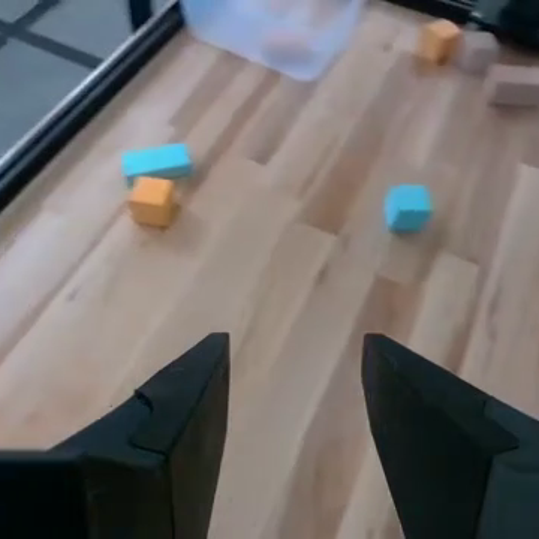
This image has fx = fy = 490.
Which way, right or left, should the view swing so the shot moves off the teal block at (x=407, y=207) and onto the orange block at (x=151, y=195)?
left
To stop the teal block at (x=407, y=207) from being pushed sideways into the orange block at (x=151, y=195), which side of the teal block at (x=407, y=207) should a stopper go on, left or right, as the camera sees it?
left
